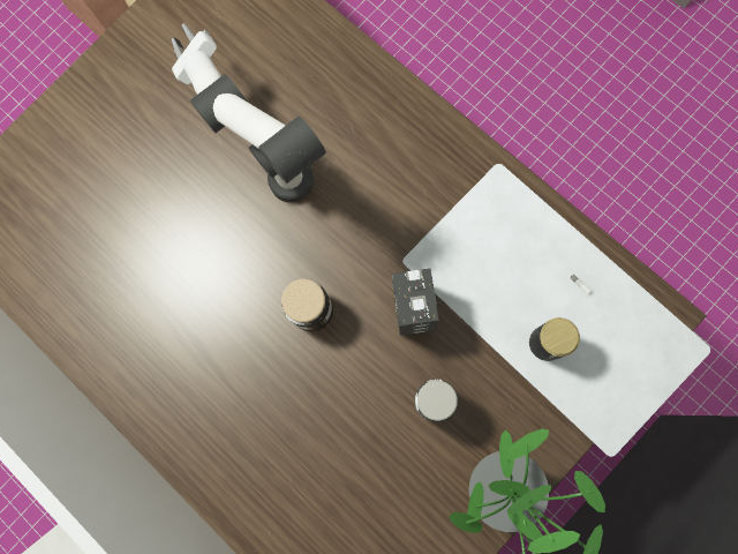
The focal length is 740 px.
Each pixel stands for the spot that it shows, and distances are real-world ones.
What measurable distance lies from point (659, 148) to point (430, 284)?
4.797ft

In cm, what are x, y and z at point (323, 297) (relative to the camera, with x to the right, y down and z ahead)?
(-7.9, 3.5, 127.1)

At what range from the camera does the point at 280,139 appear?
103.0 cm

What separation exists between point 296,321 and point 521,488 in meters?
0.468

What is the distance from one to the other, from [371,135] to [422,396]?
539 millimetres

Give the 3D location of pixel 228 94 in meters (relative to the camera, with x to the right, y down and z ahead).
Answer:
(-0.225, -0.293, 1.173)

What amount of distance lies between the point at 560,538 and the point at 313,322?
539 millimetres

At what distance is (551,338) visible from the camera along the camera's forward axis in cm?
124.7

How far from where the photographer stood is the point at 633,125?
239.2cm

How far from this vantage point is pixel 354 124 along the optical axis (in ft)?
4.804

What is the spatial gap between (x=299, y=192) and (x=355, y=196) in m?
0.112

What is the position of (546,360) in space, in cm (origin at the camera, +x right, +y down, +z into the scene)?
(32.2, 15.2, 135.0)

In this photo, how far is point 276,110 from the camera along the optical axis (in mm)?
1477

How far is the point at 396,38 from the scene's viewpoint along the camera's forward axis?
248.6cm

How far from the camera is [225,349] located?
139.5 centimetres

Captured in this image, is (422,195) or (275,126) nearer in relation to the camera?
(275,126)

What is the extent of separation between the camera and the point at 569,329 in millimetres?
1248

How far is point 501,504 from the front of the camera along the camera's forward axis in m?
1.210

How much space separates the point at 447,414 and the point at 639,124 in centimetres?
156.3
